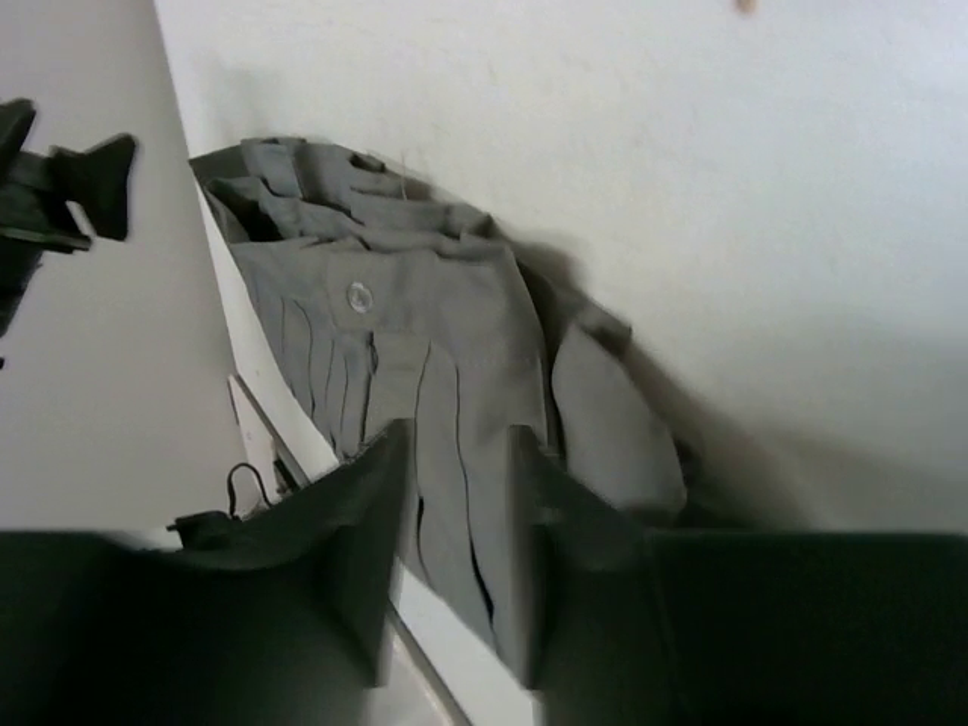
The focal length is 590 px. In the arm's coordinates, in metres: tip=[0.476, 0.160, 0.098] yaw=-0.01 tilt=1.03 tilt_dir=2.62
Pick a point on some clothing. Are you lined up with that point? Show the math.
Clothing: pixel (398, 310)
Where the gripper would land if lowered vertically: (675, 361)
Offset right in the picture ~ -0.130 m
Offset up in the picture ~ -0.016 m, after correcting for the viewing angle (in raw pixels, the point is above the landing spot)
Picture right, in the arm's axes = (cos(yaw), sin(yaw)) = (cos(-0.01), sin(-0.01)) = (1.000, -0.010)
Picture up, in the arm's axes = (-sin(yaw), cos(yaw)) = (0.010, 1.000)
Move = offset right * picture right + offset up * picture up = -0.130 * (1.000, -0.010) + (-0.016) * (0.010, 1.000) = (-0.130, -0.015) m
Target = tip + move = (0.476, 0.160) + (-0.130, -0.015) = (0.346, 0.145) m
Length of the move = sqrt((-0.130)**2 + (-0.015)**2) = 0.131 m
Lined up (within 0.02 m)? 0.131 >= 0.02, so no
